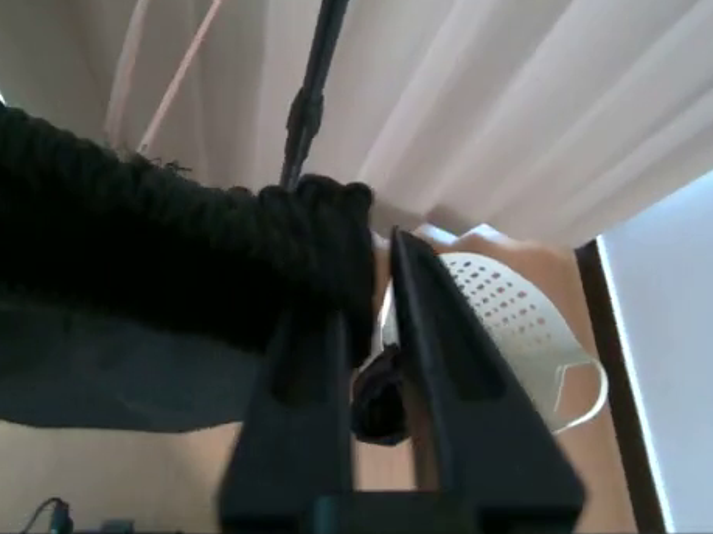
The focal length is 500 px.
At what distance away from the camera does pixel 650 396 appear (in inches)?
47.19

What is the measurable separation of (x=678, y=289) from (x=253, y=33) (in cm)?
105.9

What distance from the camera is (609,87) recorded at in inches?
31.28

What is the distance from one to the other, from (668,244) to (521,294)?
38.1cm

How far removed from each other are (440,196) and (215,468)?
2.560 ft

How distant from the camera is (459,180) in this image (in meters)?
1.088

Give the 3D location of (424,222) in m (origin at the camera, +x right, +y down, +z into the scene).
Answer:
(0.173, -0.113, 1.300)

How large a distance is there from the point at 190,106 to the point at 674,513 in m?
1.275

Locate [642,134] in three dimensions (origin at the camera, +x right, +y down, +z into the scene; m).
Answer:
(0.517, -0.241, 0.935)

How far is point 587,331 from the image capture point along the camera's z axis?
1370 mm

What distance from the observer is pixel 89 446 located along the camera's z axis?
1.031 metres

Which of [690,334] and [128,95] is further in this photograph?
[690,334]

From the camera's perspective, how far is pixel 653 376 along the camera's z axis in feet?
3.939

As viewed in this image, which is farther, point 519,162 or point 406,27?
point 519,162

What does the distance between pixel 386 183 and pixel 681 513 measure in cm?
93.7

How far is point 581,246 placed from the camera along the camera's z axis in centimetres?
146.2

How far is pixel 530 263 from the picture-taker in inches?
55.89

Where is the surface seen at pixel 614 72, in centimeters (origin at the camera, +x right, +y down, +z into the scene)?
(38.1, -28.9, 76.3)

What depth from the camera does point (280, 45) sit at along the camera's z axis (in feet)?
2.183

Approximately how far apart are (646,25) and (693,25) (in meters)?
0.059

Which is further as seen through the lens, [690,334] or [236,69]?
[690,334]
